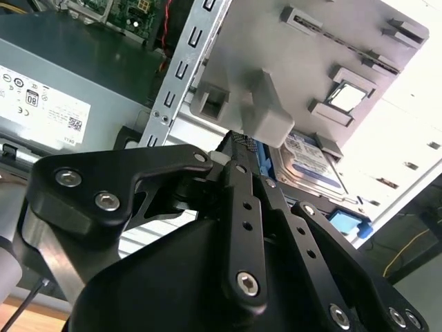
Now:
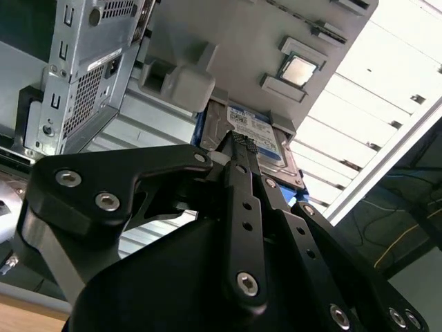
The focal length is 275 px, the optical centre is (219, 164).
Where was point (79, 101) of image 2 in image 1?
hidden
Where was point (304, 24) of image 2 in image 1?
[358, 55]
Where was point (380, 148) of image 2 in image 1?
[417, 167]
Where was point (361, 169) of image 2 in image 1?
[397, 186]
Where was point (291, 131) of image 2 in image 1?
[338, 154]
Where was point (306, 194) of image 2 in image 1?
[369, 221]
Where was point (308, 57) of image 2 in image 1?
[358, 85]
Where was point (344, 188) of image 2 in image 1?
[379, 204]
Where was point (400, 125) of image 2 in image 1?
[438, 146]
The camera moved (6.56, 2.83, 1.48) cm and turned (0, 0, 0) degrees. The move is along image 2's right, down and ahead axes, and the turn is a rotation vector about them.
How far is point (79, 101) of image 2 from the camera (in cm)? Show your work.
Match in image 1: hidden, so can't triangulate
Estimated depth ≈ 25.7 cm
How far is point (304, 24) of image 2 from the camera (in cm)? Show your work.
Match in image 1: (358, 55)
Lens distortion: small
Corrected for the turn = (358, 55) rotated by (0, 0, 0) degrees = (358, 55)
Disparity in x = 358 - 304 = 54 px
Pixels from centre = 358 - 219 = 139 px
Depth = (focal length · move right - pixels from centre · move ahead) / disparity = (275 · 6.56 - 139 · 1.48) / 54 = (1804 - 205.72) / 54 = 1598.28 / 54 = 29.6 cm
